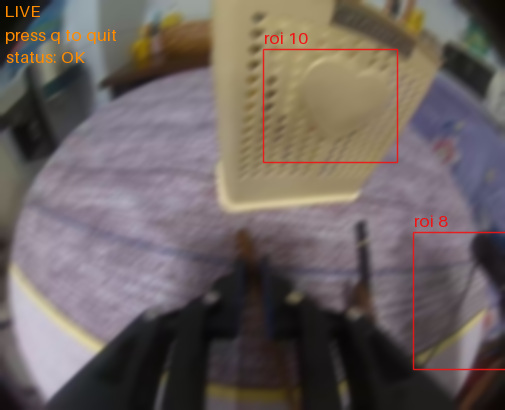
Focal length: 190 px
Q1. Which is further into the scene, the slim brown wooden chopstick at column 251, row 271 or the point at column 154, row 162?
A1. the point at column 154, row 162

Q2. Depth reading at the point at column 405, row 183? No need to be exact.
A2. 200 millimeters

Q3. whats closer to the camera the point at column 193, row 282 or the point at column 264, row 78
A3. the point at column 264, row 78

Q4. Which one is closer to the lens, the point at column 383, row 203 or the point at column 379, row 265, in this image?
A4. the point at column 379, row 265

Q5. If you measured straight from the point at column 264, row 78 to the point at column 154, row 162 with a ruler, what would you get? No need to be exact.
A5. 152 millimeters

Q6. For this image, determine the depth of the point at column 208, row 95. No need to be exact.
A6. 273 millimeters

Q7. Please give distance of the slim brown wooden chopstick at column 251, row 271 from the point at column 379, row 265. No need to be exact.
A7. 109 millimeters

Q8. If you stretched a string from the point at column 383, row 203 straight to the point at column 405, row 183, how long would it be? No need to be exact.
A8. 78 millimeters

